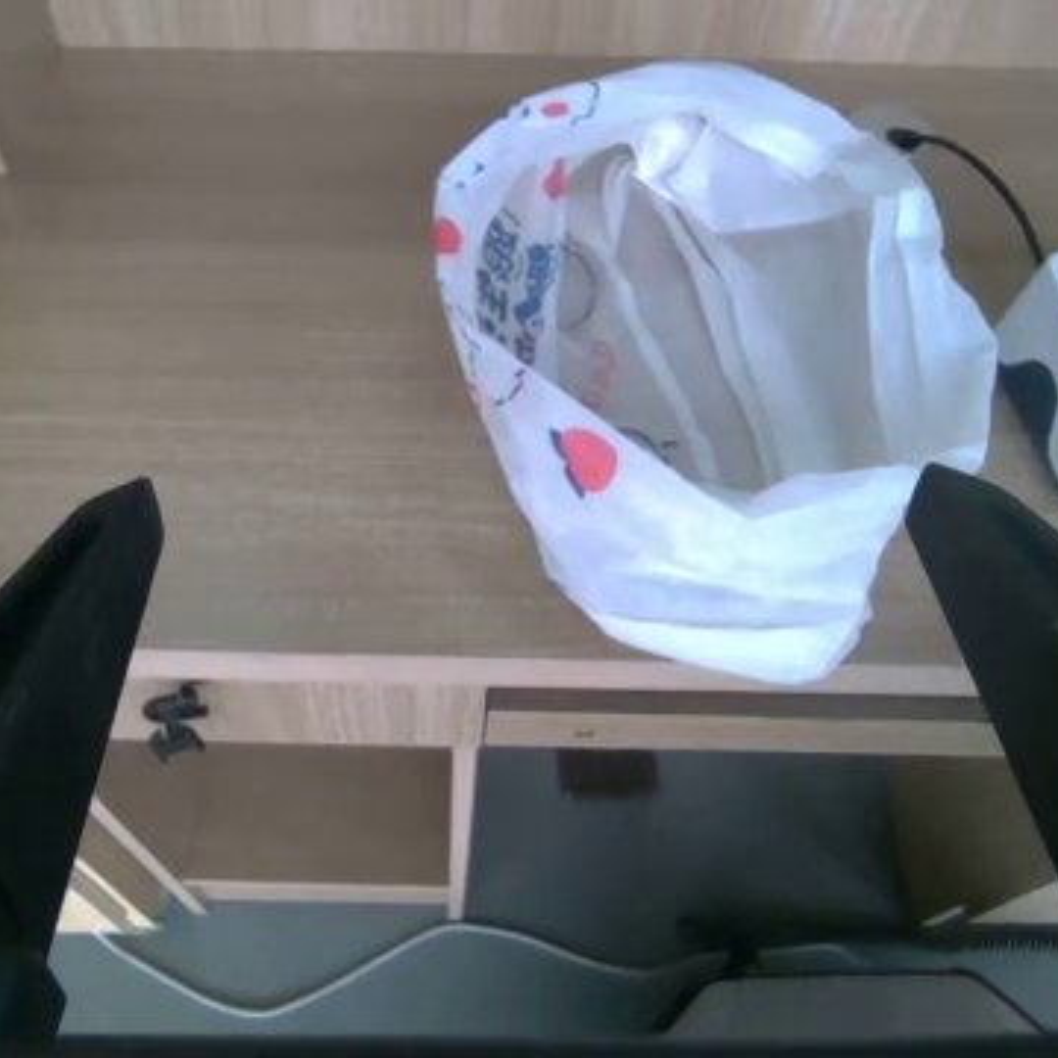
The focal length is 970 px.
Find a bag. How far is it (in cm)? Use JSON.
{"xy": [724, 339], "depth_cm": 51.4}
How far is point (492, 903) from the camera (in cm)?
104.0
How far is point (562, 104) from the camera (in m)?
0.467
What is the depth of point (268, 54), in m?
0.667
